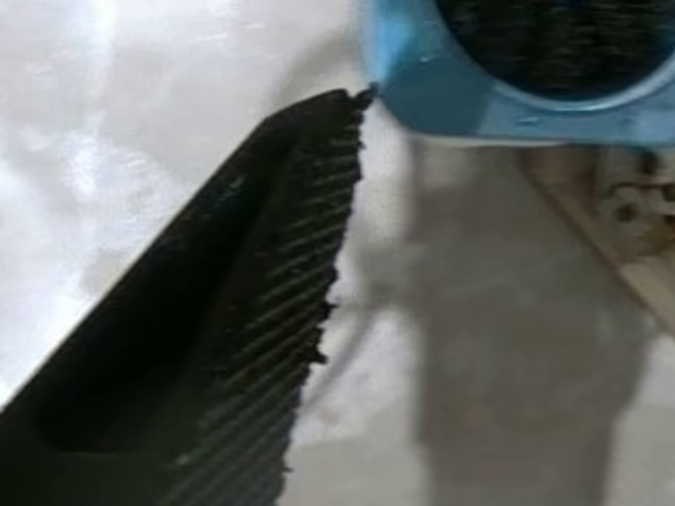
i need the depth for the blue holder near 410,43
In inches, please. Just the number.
10.8

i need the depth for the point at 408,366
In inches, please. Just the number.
19.0

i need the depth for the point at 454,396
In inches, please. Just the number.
19.1

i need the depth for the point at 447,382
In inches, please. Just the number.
19.1

